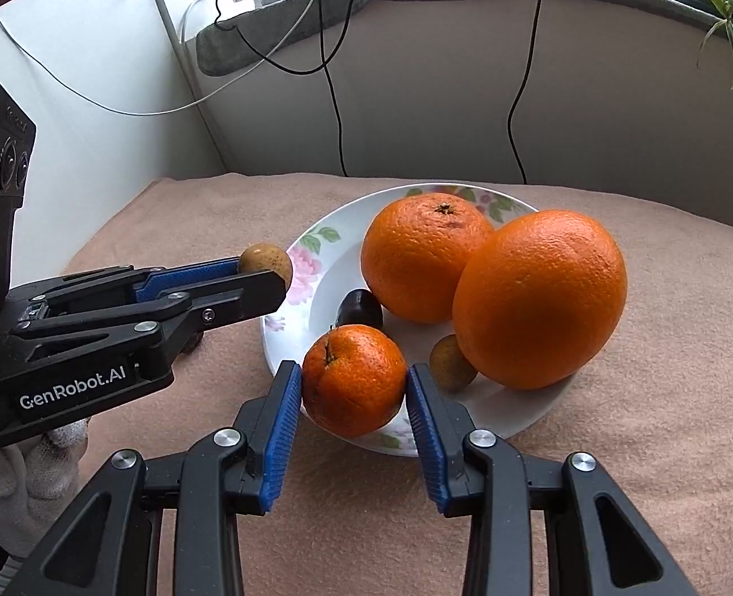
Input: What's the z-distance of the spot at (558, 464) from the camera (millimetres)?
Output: About 73 millimetres.
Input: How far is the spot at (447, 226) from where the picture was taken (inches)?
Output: About 6.3 inches.
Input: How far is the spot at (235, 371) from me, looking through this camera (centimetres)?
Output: About 20.3 centimetres.
